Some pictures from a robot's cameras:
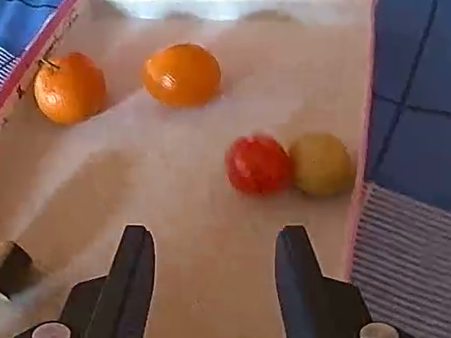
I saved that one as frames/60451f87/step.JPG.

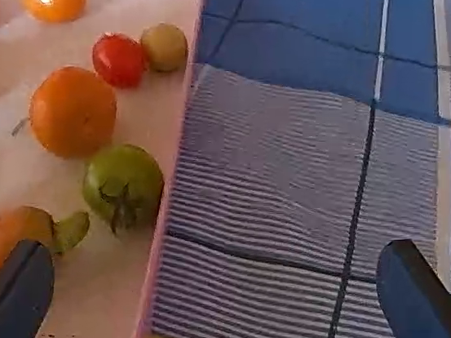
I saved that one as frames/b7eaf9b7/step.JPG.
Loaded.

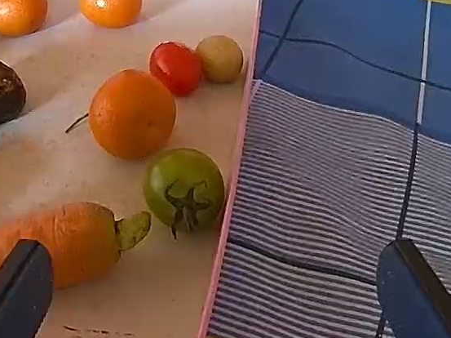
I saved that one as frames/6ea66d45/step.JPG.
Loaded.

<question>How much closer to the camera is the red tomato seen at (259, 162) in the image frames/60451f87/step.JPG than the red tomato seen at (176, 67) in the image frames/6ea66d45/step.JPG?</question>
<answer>5.8 centimetres.</answer>
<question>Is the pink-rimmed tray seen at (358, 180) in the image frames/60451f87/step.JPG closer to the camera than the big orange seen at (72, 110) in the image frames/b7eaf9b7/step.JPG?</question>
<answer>Yes.</answer>
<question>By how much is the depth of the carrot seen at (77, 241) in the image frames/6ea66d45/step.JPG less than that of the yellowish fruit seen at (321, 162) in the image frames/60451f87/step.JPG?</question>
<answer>2.7 centimetres.</answer>
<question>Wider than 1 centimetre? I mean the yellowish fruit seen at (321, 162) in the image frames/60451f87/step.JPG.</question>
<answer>Yes.</answer>
